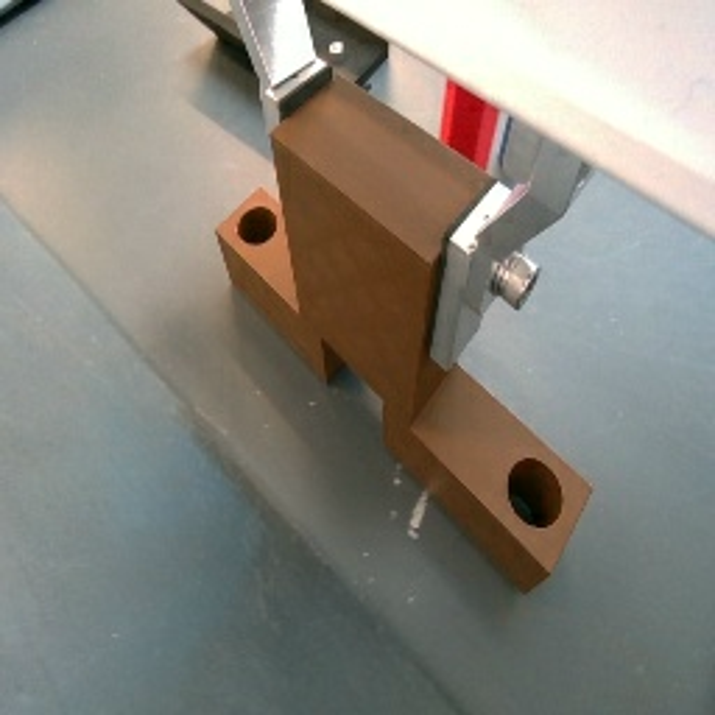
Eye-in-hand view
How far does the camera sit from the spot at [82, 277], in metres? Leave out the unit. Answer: 0.241
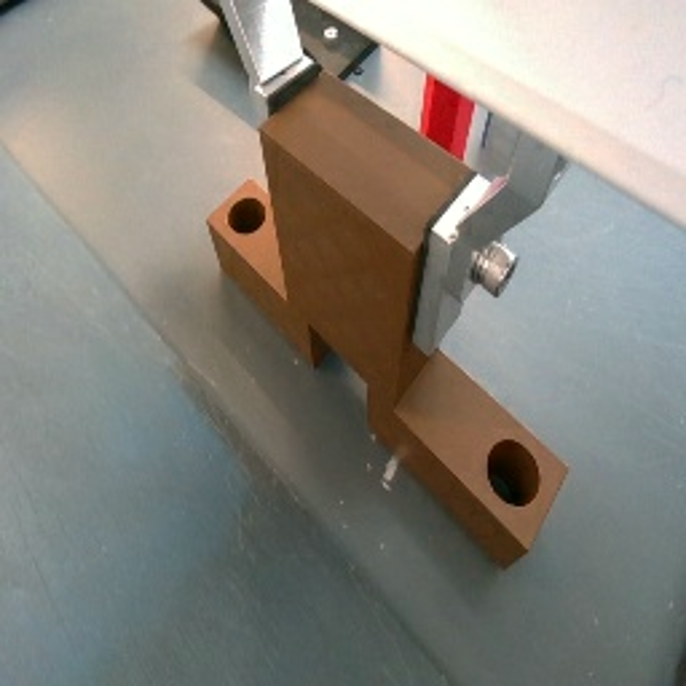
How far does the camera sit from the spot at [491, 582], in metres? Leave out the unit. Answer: 0.169
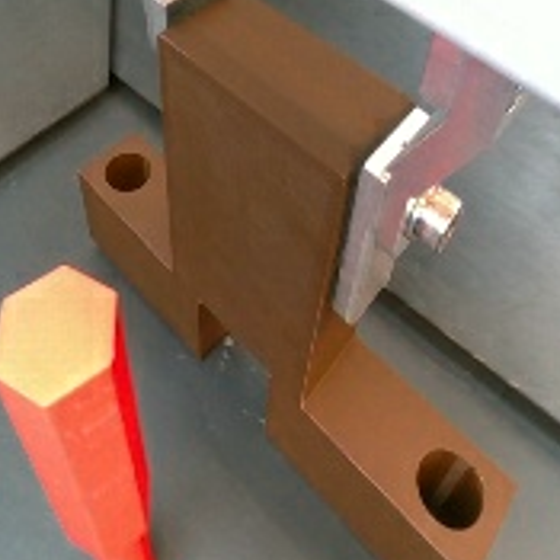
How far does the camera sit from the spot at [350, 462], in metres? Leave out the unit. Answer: 0.165
